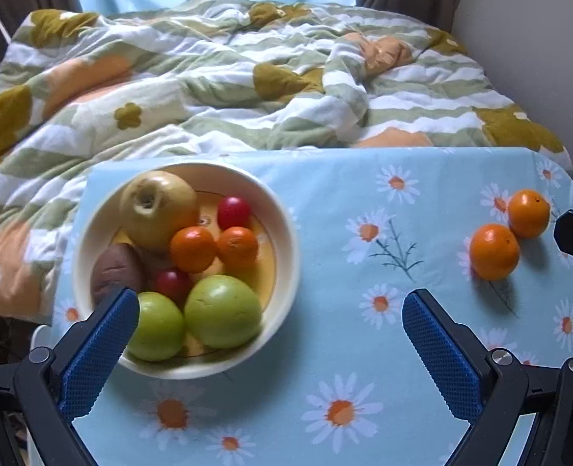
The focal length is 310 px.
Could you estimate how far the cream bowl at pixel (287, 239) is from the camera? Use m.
0.261 m.
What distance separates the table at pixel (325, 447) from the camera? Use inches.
8.1 in.
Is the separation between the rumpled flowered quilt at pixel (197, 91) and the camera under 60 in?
Yes.
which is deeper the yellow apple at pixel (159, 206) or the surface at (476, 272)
The surface at (476, 272).
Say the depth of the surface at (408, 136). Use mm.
590 mm.
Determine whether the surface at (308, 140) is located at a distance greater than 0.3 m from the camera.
Yes.
